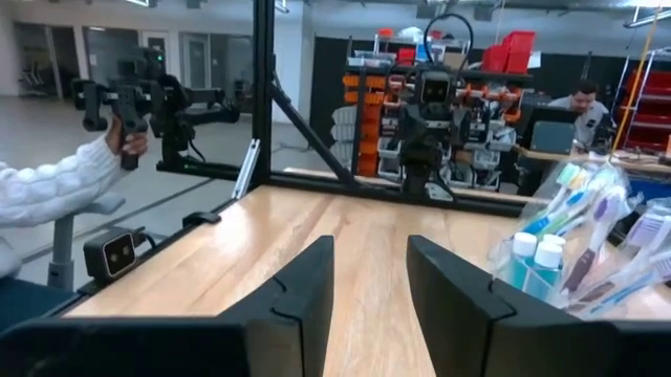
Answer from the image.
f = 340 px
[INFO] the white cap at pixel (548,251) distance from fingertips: 330mm
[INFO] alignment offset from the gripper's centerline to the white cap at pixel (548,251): Right 214mm / down 131mm
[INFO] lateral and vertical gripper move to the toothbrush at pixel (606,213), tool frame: Right 246mm / down 77mm
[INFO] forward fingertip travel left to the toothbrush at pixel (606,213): 195mm
